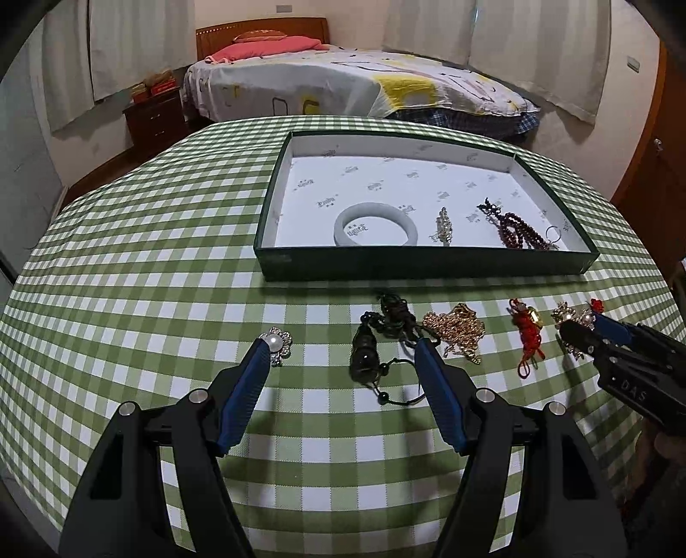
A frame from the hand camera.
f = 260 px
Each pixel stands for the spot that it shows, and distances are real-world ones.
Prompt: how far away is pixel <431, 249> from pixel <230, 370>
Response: 135 millimeters

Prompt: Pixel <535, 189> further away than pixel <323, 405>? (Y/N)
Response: Y

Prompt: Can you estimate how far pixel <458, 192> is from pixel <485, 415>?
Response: 266 millimeters

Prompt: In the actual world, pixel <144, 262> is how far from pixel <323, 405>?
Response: 201 millimeters

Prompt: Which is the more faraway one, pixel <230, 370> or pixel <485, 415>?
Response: pixel <230, 370>

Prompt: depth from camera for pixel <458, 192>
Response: 273 millimeters

